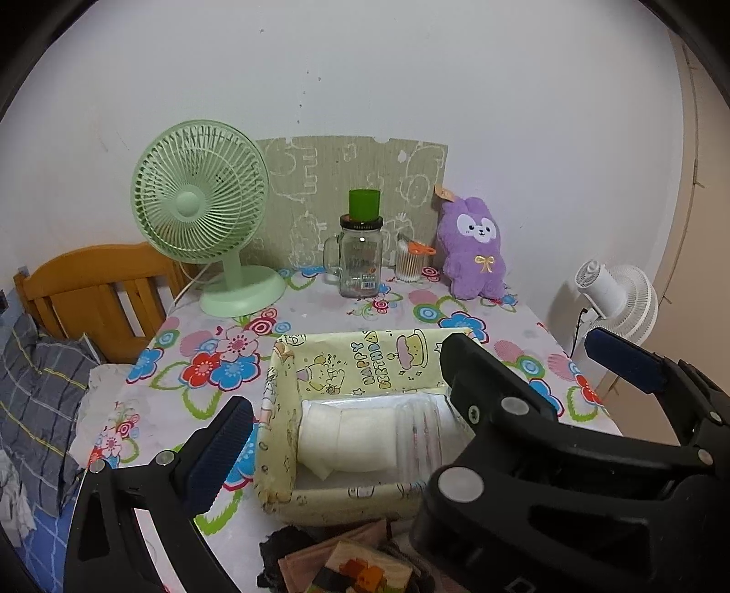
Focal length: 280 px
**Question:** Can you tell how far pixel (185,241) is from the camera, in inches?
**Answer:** About 12.6 inches.

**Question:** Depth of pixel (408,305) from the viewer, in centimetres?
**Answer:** 48.9 centimetres or so.

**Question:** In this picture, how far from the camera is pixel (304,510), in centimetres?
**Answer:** Estimated at 13.2 centimetres.

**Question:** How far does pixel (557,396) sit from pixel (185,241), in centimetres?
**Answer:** About 56.4 centimetres apart.

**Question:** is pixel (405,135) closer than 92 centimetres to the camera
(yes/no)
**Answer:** yes

